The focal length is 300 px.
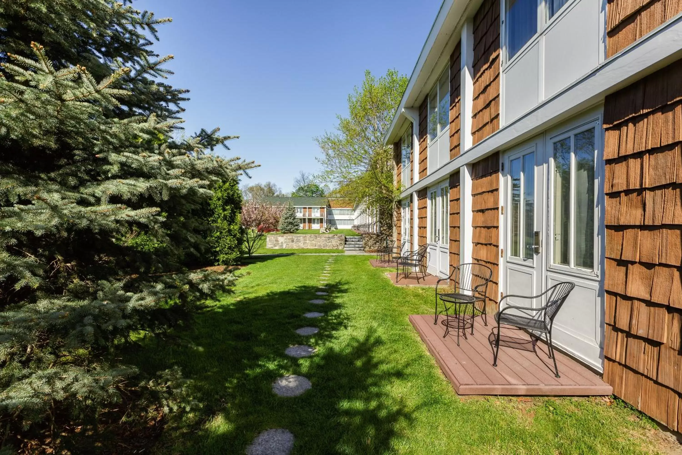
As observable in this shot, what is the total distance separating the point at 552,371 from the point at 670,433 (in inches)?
31.3

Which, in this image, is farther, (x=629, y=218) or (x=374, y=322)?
(x=374, y=322)

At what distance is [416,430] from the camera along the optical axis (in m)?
2.24

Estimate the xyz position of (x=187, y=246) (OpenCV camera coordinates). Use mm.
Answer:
(-1328, 164, 2586)

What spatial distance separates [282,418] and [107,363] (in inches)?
51.7

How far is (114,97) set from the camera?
100 inches

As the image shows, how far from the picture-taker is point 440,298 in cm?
371

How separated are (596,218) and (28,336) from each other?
420 centimetres

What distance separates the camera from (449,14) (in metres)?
5.45

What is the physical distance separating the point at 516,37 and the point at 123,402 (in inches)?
242

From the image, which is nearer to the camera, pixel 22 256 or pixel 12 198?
pixel 12 198

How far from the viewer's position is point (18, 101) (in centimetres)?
156

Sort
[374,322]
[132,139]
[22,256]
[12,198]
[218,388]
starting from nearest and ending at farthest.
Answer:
[12,198] → [22,256] → [132,139] → [218,388] → [374,322]

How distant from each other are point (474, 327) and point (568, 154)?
2448 mm

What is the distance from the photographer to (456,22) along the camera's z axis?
5.71m

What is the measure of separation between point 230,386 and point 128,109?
2.80 meters

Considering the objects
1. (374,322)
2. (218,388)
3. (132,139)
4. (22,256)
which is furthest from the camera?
(374,322)

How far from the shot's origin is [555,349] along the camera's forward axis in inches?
134

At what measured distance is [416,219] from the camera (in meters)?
10.3

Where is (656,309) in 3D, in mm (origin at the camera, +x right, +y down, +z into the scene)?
(2334, 606, 2207)

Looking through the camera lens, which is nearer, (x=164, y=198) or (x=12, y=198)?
(x=12, y=198)

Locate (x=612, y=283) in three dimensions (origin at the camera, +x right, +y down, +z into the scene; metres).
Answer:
(2.33, 0.48, 2.57)

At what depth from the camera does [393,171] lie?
50.5ft
